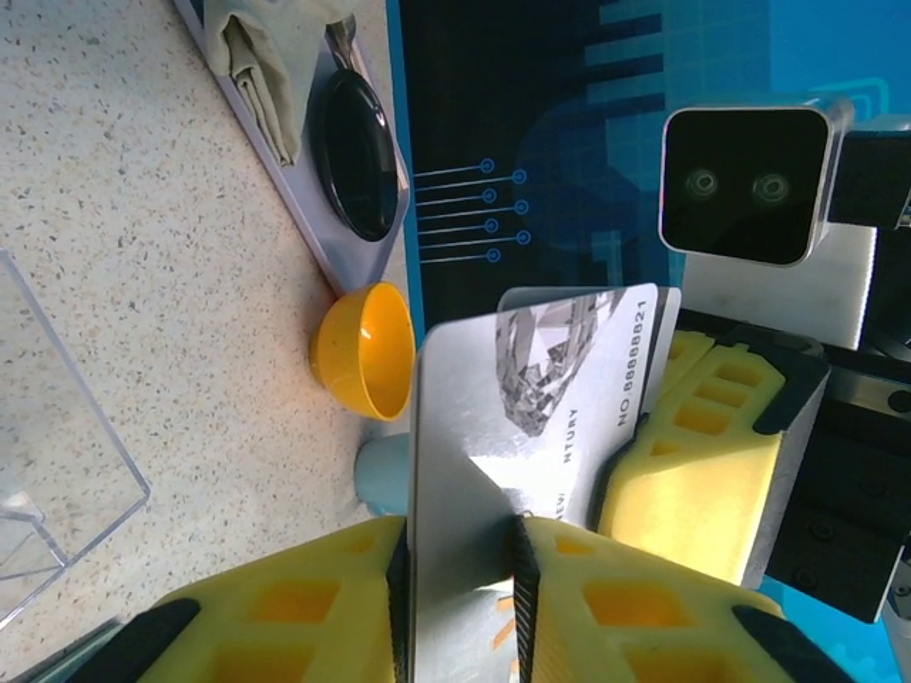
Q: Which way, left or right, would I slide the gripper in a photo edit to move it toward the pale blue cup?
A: left
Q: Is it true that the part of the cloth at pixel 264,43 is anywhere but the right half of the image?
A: yes
